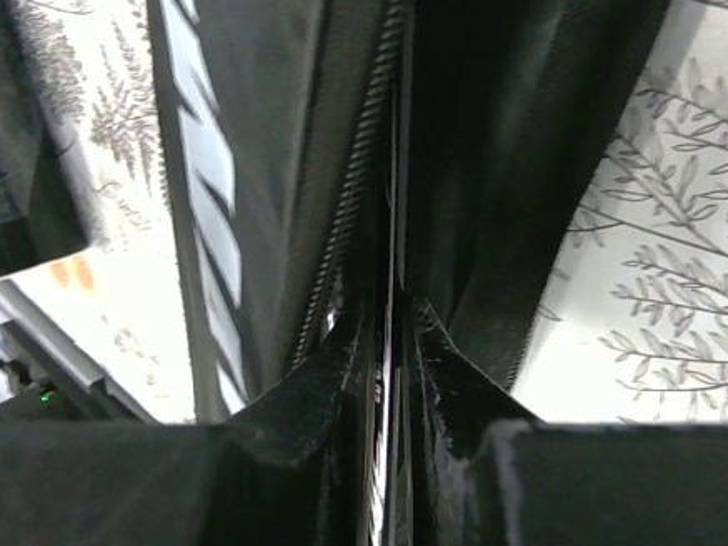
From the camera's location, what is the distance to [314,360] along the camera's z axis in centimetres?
10.5

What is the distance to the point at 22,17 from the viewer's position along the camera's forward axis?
12.19 inches

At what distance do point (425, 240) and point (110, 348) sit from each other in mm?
275

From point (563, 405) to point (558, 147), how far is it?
67mm

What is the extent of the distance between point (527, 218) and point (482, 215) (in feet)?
0.033

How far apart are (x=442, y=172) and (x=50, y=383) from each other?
37.9 centimetres

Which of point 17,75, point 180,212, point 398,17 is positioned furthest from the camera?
point 17,75

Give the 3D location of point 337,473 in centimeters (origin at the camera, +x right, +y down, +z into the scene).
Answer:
(-0.3, 2.3, 7.6)

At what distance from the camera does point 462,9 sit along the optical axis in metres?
0.127

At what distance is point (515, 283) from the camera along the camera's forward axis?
0.504 ft

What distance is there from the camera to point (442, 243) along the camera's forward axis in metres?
0.151

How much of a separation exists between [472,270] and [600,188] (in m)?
0.035

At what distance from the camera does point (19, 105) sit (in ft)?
1.027

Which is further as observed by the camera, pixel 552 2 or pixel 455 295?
pixel 455 295

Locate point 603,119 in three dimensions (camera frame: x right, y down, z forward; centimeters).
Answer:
(4.8, -3.1, 12.7)

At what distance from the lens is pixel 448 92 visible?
0.450ft

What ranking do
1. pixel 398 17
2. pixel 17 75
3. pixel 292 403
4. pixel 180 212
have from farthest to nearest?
pixel 17 75 → pixel 180 212 → pixel 398 17 → pixel 292 403

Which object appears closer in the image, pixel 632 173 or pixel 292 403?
pixel 292 403

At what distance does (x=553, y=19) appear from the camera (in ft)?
0.390

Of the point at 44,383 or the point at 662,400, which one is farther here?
the point at 44,383

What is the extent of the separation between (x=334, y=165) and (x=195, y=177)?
120 millimetres

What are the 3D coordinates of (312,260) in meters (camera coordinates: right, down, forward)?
(-0.010, -0.003, 0.130)

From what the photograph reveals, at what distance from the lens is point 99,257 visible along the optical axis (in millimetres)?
341
